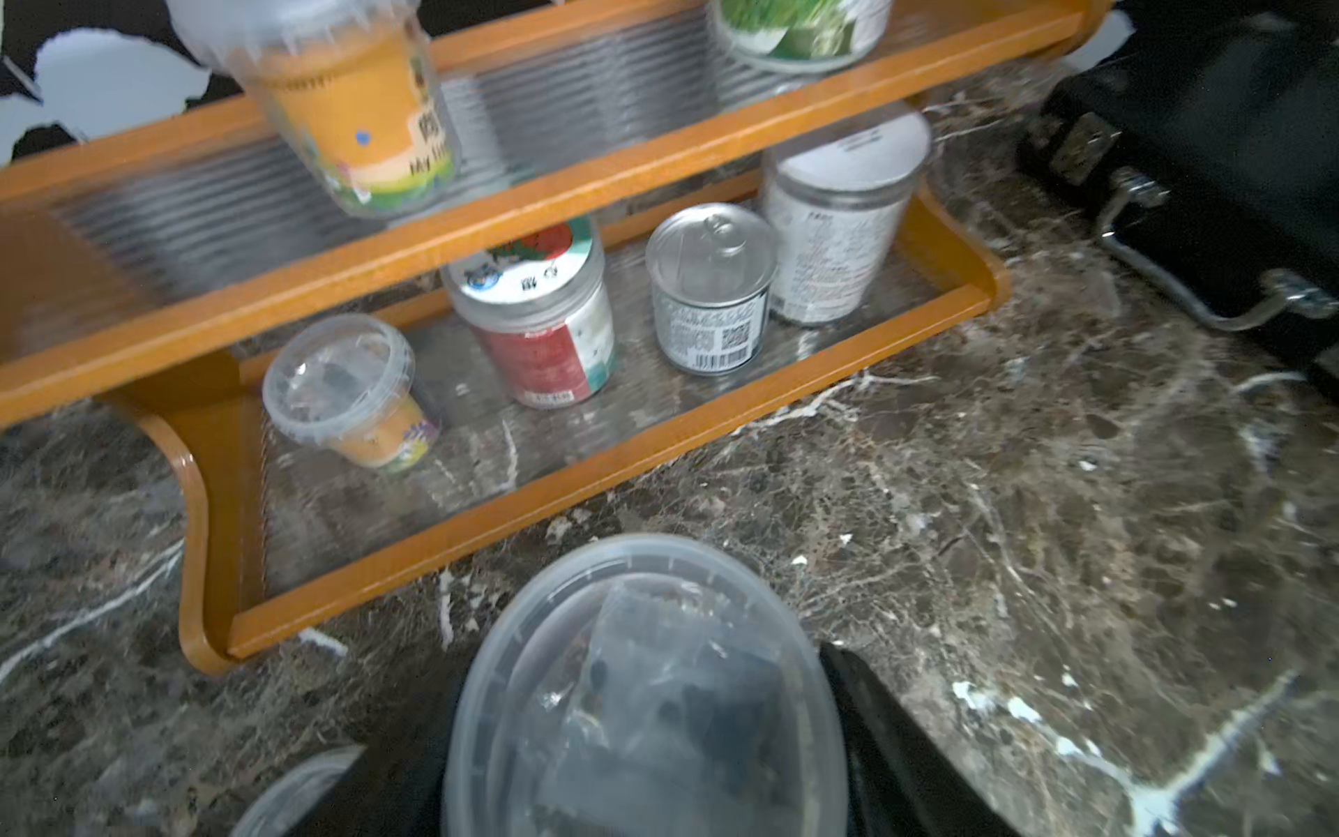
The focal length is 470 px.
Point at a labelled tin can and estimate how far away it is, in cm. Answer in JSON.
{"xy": [839, 176], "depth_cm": 22.8}
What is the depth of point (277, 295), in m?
0.154
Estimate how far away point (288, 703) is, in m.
0.240
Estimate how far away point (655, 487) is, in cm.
28.3
